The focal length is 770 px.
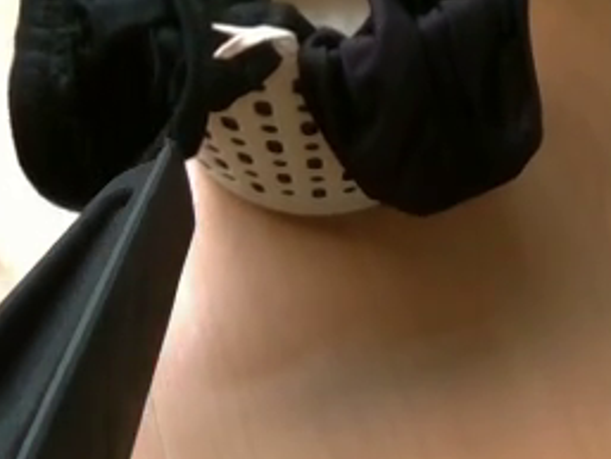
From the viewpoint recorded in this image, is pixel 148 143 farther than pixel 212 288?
No

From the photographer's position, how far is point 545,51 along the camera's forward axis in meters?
0.922

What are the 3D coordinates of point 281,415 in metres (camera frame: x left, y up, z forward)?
(0.019, -0.180, 0.765)

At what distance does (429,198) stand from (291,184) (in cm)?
17.0

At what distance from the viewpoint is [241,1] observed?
1.897 ft

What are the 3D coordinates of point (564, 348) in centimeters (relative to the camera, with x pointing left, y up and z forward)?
(-26.7, -12.3, 76.8)

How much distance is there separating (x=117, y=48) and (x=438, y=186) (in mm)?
256

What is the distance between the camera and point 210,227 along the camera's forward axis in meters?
0.855

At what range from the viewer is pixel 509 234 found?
0.825 metres

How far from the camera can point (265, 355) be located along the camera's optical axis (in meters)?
0.790

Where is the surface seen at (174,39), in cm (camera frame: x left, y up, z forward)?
(8.5, 12.7, 53.3)

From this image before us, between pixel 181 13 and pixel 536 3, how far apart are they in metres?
0.590

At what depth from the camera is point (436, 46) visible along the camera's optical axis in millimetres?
533

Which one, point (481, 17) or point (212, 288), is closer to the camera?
point (481, 17)

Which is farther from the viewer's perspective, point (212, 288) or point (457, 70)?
point (212, 288)

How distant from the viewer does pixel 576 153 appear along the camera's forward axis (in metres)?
0.861

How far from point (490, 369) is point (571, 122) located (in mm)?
317

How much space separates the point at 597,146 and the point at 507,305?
9.03 inches

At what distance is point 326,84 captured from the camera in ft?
1.776

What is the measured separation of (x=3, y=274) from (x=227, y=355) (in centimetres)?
25.0

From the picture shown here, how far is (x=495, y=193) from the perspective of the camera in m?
0.846
